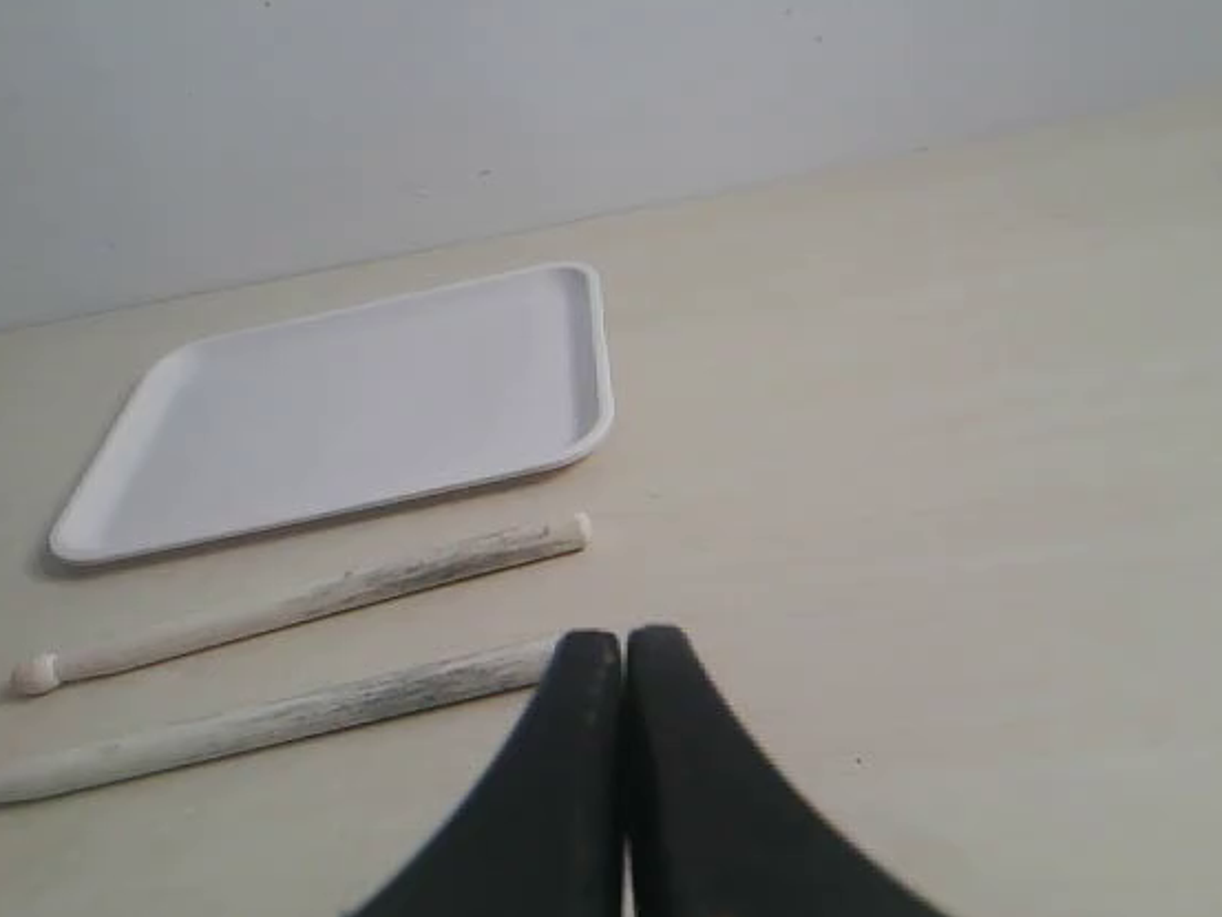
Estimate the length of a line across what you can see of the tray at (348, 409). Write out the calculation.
Real span: about 26.0 cm
Opposite edges: (90, 466), (606, 355)
Span in pixels = sqrt((606 - 90)^2 + (466 - 355)^2) = 528 px
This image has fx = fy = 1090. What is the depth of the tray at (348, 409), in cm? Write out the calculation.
Depth = focal length * real span / span in pixels = 1090 * 26.0 / 528 = 53.7 cm
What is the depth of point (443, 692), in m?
0.371
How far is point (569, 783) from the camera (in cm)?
8.5
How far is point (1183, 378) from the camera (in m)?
0.429
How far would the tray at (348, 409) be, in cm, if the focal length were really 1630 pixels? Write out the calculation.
Depth = focal length * real span / span in pixels = 1630 * 26.0 / 528 = 80.3 cm
